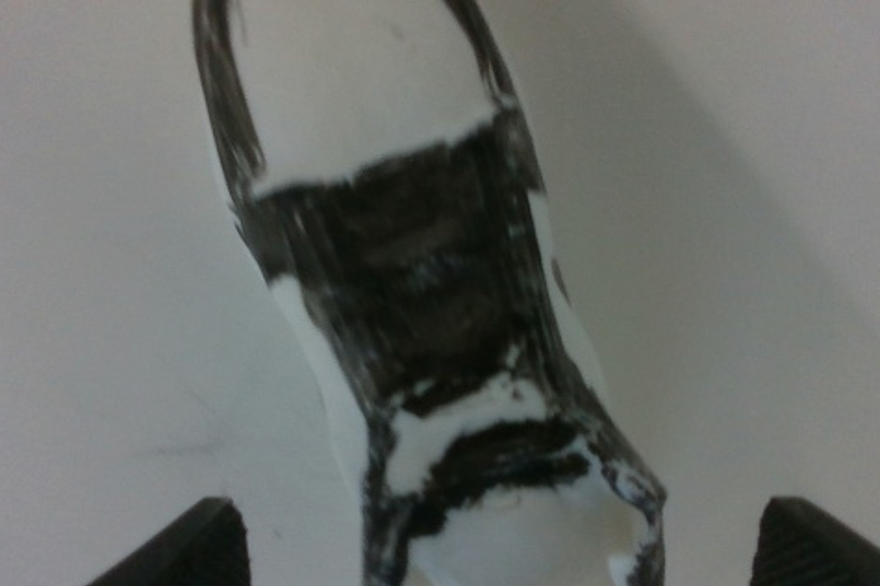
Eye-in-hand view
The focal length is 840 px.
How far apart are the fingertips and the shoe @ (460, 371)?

2.9 cm

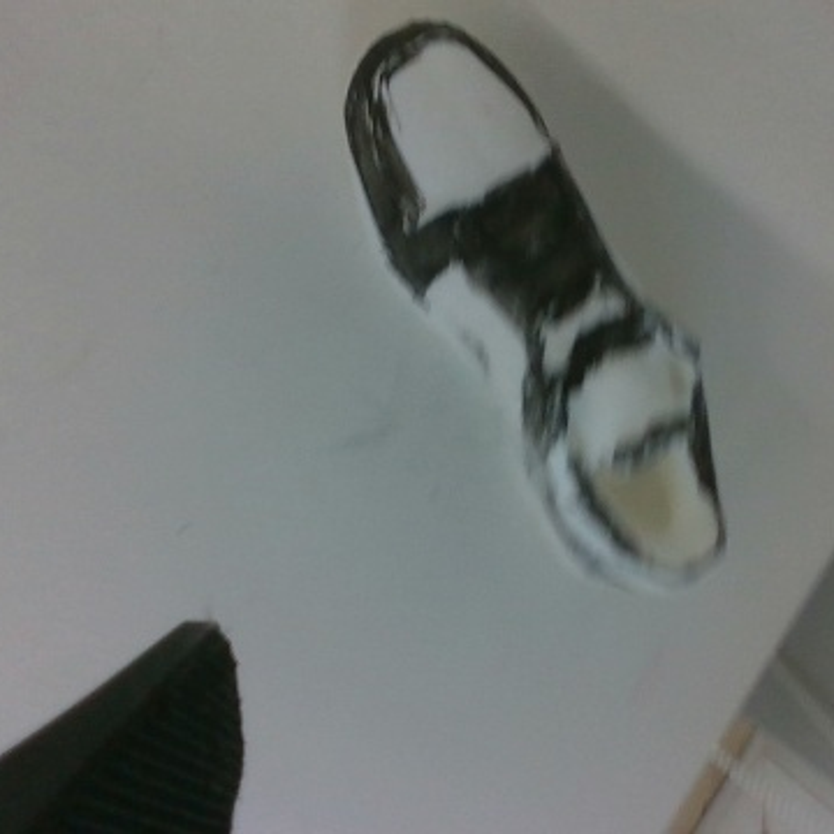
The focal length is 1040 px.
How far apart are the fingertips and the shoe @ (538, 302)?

14.1 cm

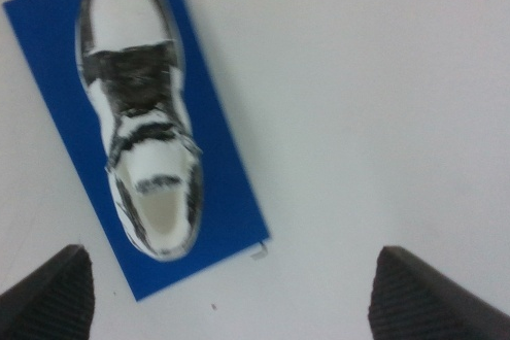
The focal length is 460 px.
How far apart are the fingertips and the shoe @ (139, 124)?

11.0 cm

